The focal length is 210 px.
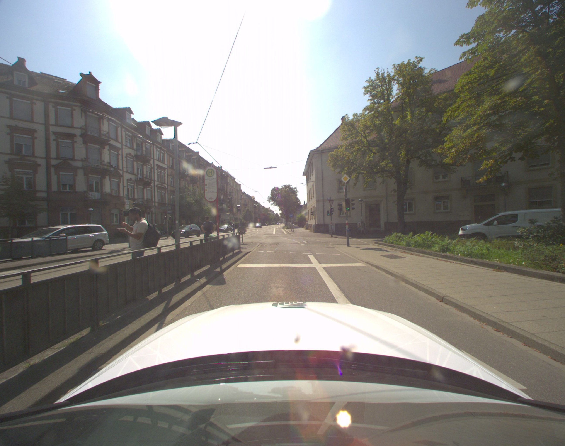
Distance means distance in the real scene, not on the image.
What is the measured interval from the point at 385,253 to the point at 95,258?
13953mm

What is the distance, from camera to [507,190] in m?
17.4

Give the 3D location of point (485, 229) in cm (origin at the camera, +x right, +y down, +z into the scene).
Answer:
(1064, 41, 1128)

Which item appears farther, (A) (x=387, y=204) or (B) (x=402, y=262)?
(A) (x=387, y=204)

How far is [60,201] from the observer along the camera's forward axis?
23.3 m

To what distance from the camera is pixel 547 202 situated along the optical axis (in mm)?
16394

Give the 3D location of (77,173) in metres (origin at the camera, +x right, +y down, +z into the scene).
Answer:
(-23.61, -5.37, 23.85)

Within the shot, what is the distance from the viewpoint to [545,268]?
474 cm

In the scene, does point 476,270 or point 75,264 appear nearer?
point 476,270

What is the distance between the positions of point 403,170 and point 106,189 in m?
33.8

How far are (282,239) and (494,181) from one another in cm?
1869

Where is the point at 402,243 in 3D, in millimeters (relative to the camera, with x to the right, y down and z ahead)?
(5736, 1044, 10413)

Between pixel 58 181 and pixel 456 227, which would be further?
pixel 58 181

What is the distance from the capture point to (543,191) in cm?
1647

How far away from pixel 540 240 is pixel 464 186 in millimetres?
17107

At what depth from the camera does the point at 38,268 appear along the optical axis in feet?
26.9

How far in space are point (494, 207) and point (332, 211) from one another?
14.6m

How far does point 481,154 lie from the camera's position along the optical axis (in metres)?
8.24

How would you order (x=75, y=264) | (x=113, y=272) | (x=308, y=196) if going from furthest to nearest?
(x=308, y=196) > (x=75, y=264) > (x=113, y=272)

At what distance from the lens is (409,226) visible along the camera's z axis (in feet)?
74.0

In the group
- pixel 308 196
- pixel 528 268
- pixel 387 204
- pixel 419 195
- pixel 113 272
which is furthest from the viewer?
pixel 308 196

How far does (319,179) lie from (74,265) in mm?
23368

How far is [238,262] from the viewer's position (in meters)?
8.39
